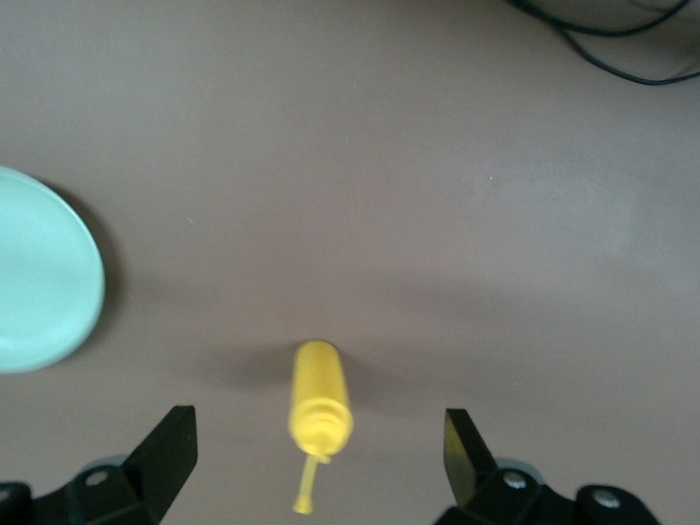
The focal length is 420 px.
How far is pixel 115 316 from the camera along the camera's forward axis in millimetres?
442

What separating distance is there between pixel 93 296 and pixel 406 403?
0.353 meters

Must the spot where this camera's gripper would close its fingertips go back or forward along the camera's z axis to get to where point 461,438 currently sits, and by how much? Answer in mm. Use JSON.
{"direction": "back", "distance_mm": 38}

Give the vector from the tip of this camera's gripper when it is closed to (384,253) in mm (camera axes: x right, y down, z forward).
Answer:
(44, -71, 287)

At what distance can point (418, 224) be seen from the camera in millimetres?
448

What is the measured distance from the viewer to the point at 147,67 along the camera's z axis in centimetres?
39.8

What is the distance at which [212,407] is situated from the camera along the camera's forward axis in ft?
1.546

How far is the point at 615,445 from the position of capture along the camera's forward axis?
1.716 ft

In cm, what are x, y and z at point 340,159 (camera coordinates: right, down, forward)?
(-1.2, -10.6, 42.8)

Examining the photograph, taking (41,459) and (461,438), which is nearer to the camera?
(461,438)

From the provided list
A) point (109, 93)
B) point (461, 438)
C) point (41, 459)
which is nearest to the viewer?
point (461, 438)

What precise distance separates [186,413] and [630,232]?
0.499 metres

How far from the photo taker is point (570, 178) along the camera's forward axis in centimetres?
45.1

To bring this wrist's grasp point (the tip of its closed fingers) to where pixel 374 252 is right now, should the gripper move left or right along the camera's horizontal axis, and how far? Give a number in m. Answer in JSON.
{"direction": "right", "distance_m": 0.034}

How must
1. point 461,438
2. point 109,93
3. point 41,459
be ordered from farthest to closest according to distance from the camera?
point 41,459
point 109,93
point 461,438

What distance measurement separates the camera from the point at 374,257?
0.451m

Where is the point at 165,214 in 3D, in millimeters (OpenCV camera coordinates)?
(-189, -50, 426)

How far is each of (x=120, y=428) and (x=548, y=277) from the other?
0.506 metres

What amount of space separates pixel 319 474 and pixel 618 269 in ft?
1.373

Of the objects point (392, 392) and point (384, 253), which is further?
point (392, 392)

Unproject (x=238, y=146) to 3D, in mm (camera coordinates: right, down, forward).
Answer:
(-113, -117, 418)

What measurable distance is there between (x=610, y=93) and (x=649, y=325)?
0.881 feet

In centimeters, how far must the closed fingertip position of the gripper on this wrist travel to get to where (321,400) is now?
17.9

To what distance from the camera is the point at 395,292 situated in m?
0.461

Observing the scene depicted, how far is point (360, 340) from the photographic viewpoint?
0.468 m

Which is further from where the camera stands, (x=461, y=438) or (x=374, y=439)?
(x=374, y=439)

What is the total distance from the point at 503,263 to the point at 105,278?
422mm
